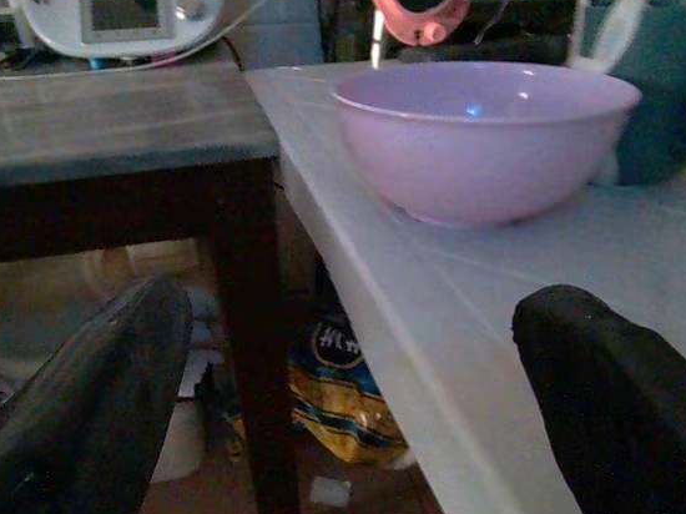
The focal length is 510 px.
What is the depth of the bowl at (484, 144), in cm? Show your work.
Actual size ≈ 11.1 cm
Opposite edges: (347, 144), (615, 144)
Size in the image = 615 − 347 = 268 px
Depth = focal length × actual size / size in the image = 510 × 11.1 / 268 = 21.1 cm
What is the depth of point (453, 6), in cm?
64.7
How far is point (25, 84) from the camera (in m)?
0.606
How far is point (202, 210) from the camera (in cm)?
42.6
